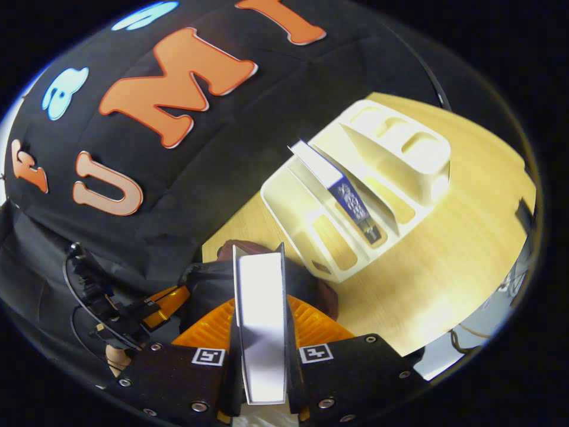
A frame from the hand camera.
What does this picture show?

A gripper holds a thin, box-like white object near a cream-colored organizer on a wooden surface, with large letters on black cloth behind.

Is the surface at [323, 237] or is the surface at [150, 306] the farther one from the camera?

the surface at [323, 237]

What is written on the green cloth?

The cloth is black, not green; its big orange letters include U, M and I.

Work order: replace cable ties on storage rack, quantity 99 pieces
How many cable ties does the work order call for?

99 pieces

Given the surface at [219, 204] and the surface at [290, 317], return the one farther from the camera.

the surface at [219, 204]

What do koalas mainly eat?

Koalas mainly eat eucalyptus leaves.

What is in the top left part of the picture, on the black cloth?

Large orange and blue letters.

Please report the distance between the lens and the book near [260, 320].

11.1 cm

